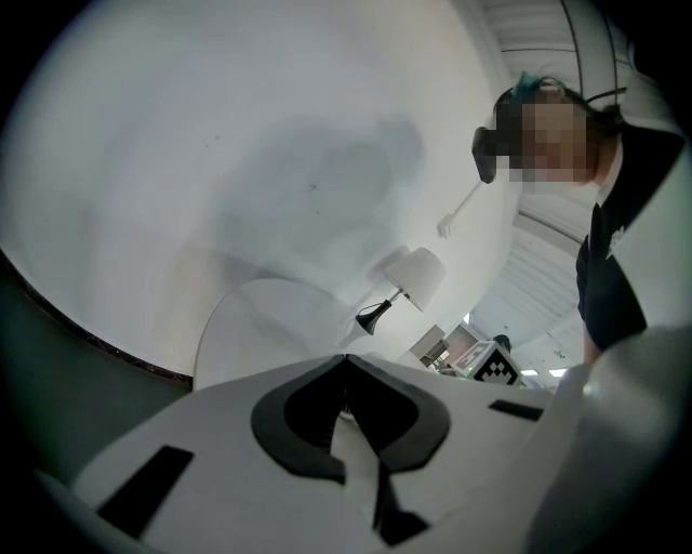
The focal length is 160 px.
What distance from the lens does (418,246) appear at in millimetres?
700

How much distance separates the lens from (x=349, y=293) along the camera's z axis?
65.7cm

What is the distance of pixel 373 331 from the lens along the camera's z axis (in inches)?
24.73

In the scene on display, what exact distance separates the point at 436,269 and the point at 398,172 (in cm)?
35.9

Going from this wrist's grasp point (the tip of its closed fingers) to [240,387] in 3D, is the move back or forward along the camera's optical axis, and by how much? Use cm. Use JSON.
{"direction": "back", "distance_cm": 4.9}

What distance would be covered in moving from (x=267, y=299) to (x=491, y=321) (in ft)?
16.310

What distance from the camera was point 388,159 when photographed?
433 millimetres

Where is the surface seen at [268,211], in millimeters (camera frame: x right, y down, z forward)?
(-193, -162, 373)

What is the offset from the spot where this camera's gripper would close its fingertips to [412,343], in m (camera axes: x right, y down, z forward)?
(0.597, 0.560, 1.243)

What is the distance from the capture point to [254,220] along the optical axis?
1.202 feet

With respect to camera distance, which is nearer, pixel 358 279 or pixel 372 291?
pixel 358 279

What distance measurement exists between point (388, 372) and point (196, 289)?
53.1 cm

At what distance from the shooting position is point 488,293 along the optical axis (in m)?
2.747

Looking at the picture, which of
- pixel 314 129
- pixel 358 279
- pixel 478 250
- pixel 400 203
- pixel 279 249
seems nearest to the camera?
pixel 314 129

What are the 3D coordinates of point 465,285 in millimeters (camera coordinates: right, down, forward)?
(1080, 84, 1277)

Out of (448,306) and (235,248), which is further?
(448,306)

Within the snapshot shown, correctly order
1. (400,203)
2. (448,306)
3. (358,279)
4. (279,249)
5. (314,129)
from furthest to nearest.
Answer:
(448,306) > (358,279) > (400,203) > (279,249) > (314,129)

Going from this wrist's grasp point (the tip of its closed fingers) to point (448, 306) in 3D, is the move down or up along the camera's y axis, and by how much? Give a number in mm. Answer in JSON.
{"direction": "down", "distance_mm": 225}

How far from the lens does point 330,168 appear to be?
0.383m

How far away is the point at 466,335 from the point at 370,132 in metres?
6.427

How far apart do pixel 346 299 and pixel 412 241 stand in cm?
37.4

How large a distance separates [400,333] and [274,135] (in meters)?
1.230

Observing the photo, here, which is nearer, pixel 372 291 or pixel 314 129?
pixel 314 129

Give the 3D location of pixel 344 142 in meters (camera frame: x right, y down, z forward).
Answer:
(-0.003, -0.351, 0.358)

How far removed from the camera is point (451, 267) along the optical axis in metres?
0.966

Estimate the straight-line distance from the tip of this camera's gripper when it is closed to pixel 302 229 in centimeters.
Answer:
39.8

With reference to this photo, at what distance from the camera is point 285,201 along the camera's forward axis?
1.248 feet
